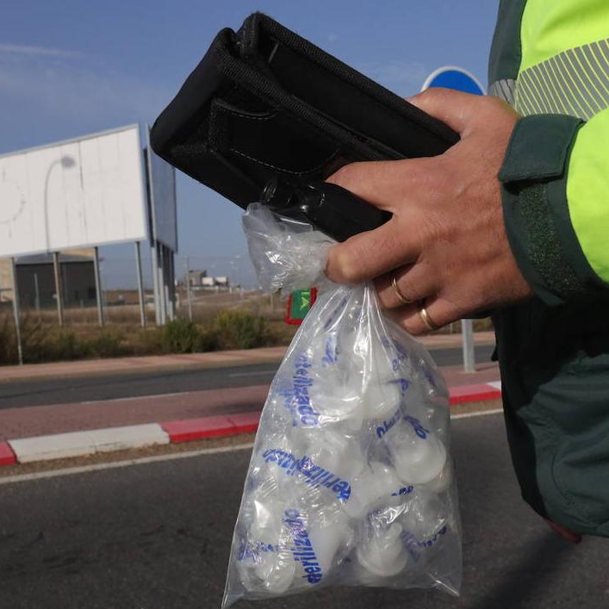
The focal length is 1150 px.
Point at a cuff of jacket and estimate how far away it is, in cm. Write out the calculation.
Location: (544, 209)
Endpoints: (530, 115), (560, 302)
Apparent size = sqrt((560 - 530)^2 + (302 - 115)^2) = 189 px
True size ≈ 8.4 cm
Distance from the camera = focal length * true size / apparent size = 1150 * 8.4 / 189 = 51.1 cm
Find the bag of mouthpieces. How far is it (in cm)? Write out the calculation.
Location: (341, 443)
Endpoints: (319, 233), (361, 581)
Apparent size = sqrt((361 - 319)^2 + (581 - 233)^2) = 351 px
True size ≈ 18.3 cm
Distance from the camera = focal length * true size / apparent size = 1150 * 18.3 / 351 = 60.0 cm
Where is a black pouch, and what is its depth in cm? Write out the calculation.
Location: (283, 116)
Endpoints: (165, 109), (457, 135)
Apparent size = sqrt((457 - 165)^2 + (135 - 109)^2) = 293 px
True size ≈ 14.5 cm
Distance from the camera = focal length * true size / apparent size = 1150 * 14.5 / 293 = 56.9 cm
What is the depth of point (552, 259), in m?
0.508
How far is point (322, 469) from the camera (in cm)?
58.5
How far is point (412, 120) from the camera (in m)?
0.564
